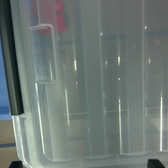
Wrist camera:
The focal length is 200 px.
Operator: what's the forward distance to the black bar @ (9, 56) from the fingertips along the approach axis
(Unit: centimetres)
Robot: 13.6
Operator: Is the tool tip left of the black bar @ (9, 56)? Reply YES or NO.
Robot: NO.
